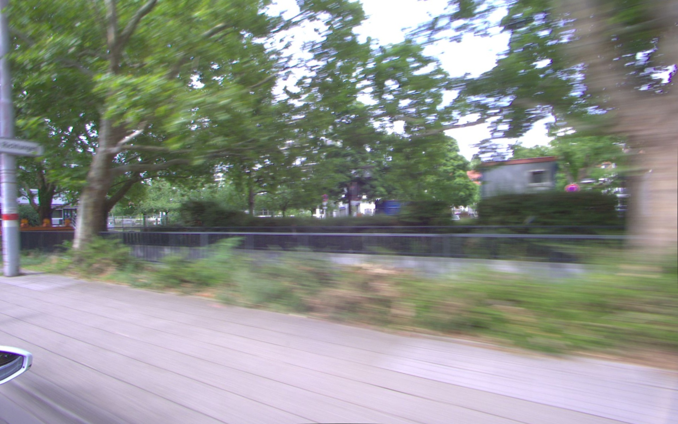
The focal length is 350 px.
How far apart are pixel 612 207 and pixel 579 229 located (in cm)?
89

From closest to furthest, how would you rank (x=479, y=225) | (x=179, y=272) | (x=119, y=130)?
(x=179, y=272) < (x=119, y=130) < (x=479, y=225)

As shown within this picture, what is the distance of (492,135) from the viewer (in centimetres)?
1104

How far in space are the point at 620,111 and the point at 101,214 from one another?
10908 millimetres

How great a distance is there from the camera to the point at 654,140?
3.32 metres

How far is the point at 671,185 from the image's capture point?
131 inches

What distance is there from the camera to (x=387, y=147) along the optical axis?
11.4 metres

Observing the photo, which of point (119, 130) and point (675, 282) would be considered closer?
point (675, 282)

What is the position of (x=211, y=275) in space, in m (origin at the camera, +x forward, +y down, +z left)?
(6.18, 0.97, 2.28)

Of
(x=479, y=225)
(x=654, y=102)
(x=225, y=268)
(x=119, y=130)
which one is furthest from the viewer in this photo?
(x=479, y=225)

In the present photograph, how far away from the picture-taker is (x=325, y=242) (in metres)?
12.8

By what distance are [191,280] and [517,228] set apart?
7.94 metres

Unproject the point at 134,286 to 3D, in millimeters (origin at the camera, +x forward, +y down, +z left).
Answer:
(6646, 1245, 3936)

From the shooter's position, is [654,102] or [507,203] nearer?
[654,102]

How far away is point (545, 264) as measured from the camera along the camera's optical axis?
8584 millimetres

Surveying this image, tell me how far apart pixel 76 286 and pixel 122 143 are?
12.6 feet

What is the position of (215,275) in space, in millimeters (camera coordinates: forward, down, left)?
(5948, 940, 2120)

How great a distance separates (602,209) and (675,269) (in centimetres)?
658

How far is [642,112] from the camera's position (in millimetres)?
3302

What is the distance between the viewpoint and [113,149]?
911cm

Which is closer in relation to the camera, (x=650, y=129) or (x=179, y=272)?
(x=650, y=129)

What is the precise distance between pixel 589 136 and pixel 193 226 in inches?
668

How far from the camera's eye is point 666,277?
3187mm
